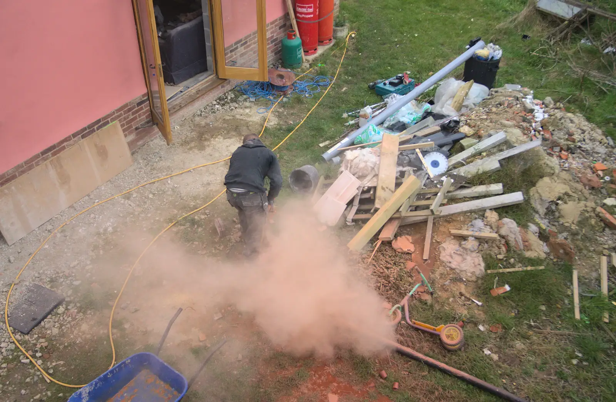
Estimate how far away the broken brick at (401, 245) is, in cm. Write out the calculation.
Endpoints: (391, 244), (413, 244)
Real size ≈ 29.4 cm
Size in pixels = 413 − 391 = 22 px
Focal length ≈ 400 px
Distance from the camera = focal length × real size / size in pixels = 400 × 29.4 / 22 = 534.5 cm
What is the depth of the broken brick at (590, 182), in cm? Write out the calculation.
Endpoints: (580, 181), (601, 181)
Real size ≈ 31.0 cm
Size in pixels = 601 − 580 = 21 px
Distance from the camera = focal length × real size / size in pixels = 400 × 31.0 / 21 = 590.5 cm
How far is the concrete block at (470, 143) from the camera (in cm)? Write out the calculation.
Endpoints: (462, 148), (478, 140)
Real size ≈ 27.6 cm
Size in pixels = √((478 − 462)² + (148 − 140)²) = 18 px
Distance from the camera = focal length × real size / size in pixels = 400 × 27.6 / 18 = 613.3 cm
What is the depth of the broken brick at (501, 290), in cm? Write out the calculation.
Endpoints: (490, 293), (509, 287)
Real size ≈ 23.7 cm
Size in pixels = √((509 − 490)² + (293 − 287)²) = 20 px
Distance from the camera = focal length × real size / size in pixels = 400 × 23.7 / 20 = 474.0 cm
